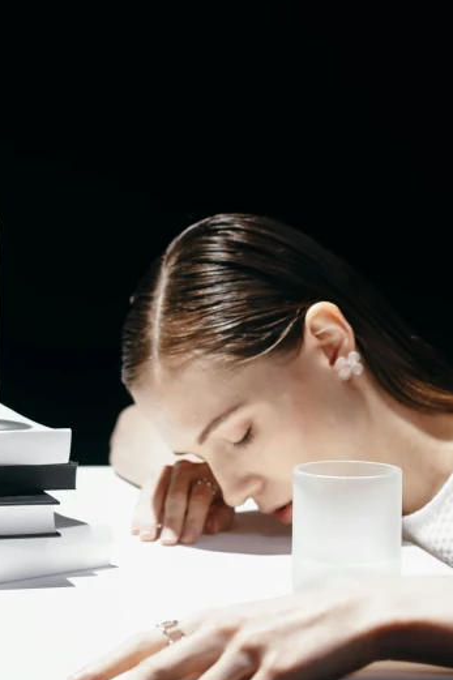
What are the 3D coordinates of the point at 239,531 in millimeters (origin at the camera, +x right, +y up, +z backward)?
(19, -276, -1539)

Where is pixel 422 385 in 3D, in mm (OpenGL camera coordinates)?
(293, -68, -1593)

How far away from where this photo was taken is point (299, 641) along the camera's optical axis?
917 millimetres

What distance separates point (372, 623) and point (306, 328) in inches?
24.9

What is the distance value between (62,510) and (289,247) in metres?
0.51

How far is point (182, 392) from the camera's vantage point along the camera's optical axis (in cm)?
145

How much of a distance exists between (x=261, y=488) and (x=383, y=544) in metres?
0.33

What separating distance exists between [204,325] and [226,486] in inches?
8.8

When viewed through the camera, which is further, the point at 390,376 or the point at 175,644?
the point at 390,376

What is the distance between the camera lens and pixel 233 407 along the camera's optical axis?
56.8 inches

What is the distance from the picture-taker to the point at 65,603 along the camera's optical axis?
3.69 ft

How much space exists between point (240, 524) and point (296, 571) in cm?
44

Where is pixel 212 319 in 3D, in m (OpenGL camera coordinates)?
(-0.02, 0.03, -1.49)

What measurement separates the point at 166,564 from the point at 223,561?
0.08m

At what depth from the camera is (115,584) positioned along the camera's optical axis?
3.96 ft

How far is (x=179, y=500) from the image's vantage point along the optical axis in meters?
1.50

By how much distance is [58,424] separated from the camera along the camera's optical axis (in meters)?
2.31

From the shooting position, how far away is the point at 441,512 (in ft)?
4.70

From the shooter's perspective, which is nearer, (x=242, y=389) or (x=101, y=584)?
(x=101, y=584)

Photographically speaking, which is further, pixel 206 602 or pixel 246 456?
pixel 246 456

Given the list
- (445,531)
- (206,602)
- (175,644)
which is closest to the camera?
(175,644)

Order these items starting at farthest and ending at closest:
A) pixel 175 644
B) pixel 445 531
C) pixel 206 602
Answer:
pixel 445 531, pixel 206 602, pixel 175 644

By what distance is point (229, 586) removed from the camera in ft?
4.03
